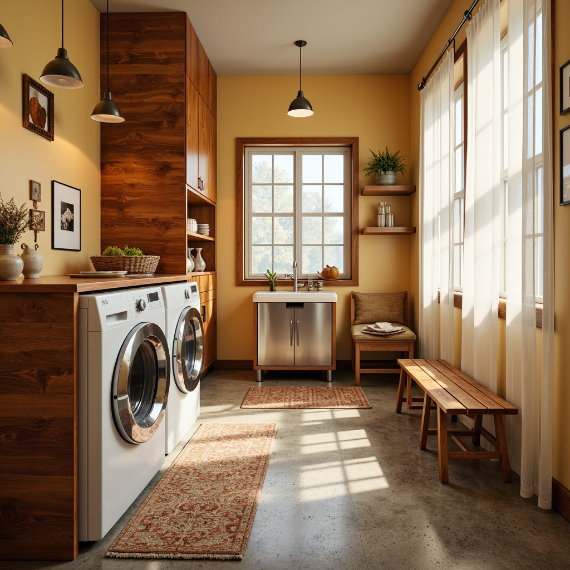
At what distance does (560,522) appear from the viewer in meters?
1.98

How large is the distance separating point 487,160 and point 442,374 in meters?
1.31

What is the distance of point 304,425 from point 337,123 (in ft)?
10.4

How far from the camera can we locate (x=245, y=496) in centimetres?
218

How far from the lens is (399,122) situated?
495 centimetres

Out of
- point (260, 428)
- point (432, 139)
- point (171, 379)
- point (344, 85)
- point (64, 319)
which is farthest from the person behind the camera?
point (344, 85)

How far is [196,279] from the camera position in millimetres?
4117

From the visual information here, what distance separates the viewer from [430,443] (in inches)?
113

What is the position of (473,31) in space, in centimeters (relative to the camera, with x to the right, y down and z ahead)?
(116, -156, 294)

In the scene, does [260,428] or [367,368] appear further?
[367,368]

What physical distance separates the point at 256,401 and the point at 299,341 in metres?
0.87

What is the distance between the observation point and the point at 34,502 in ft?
5.59

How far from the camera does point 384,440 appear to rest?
2924 millimetres

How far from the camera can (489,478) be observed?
2400 mm

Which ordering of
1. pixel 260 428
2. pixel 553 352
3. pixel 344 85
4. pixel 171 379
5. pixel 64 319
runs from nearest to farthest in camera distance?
1. pixel 64 319
2. pixel 553 352
3. pixel 171 379
4. pixel 260 428
5. pixel 344 85

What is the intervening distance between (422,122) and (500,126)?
5.50ft

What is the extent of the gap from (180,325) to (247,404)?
45.6 inches

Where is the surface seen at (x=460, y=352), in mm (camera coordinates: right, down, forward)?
(1235, 476, 3367)

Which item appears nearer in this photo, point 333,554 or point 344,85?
point 333,554

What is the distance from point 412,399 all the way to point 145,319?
2258 mm

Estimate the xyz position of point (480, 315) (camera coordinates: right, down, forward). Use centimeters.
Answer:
(114, 18, 279)

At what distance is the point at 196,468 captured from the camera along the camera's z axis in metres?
2.49

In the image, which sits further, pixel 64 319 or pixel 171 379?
pixel 171 379
